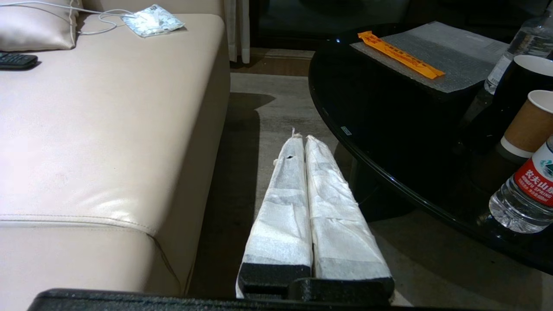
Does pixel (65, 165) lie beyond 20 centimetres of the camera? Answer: Yep.
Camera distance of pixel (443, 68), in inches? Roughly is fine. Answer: Estimated at 29 inches.
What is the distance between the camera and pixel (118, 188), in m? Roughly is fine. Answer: It's 0.41 metres away.
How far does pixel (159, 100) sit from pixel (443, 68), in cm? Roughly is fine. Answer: ~71 centimetres
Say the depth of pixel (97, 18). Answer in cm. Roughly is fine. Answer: About 82 centimetres.
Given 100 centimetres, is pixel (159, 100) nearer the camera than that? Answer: Yep.
